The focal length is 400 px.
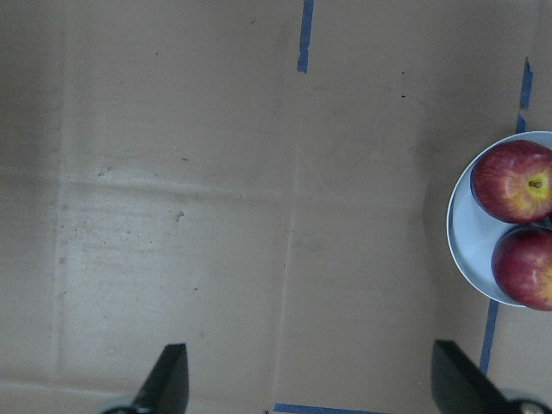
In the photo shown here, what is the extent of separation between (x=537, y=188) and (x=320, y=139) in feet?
0.679

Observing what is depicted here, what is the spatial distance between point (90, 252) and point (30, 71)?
0.201 metres

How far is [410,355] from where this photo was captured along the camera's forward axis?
44.4 cm

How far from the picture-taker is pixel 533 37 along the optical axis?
40.9 centimetres

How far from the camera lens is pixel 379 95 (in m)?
0.416

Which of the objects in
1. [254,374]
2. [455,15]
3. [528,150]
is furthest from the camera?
[254,374]

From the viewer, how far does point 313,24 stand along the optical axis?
1.343ft

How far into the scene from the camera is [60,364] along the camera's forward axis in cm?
44.7

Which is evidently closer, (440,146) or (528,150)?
(528,150)

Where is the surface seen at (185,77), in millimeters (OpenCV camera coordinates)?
(-99, -132, 415)

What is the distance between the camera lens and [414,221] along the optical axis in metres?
0.429

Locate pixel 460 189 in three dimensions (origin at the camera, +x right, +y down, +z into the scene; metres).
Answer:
(0.188, -0.016, 0.419)

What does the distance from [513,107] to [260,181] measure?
0.277 meters

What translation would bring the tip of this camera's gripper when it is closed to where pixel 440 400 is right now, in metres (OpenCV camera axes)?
(0.044, 0.008, -0.022)

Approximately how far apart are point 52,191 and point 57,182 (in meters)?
0.012

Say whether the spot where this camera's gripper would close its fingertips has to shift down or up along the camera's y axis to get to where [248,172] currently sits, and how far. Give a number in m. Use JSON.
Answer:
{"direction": "up", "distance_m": 0.094}

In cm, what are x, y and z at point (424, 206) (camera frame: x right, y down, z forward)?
(15.4, 0.2, 42.7)

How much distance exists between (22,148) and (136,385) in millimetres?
287

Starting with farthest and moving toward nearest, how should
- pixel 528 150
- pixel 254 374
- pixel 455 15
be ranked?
1. pixel 254 374
2. pixel 455 15
3. pixel 528 150

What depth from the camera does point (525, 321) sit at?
0.439 meters

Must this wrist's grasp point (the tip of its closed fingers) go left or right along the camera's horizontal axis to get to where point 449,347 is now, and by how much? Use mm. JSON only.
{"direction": "right", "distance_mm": 47}

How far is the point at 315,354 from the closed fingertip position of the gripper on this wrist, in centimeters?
30.5

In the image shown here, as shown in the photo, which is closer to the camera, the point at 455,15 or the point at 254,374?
the point at 455,15

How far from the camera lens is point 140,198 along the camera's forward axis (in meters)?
0.427

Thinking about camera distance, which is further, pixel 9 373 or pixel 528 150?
pixel 9 373

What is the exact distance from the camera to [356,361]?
445 mm

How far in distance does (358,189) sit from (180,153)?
0.193 m
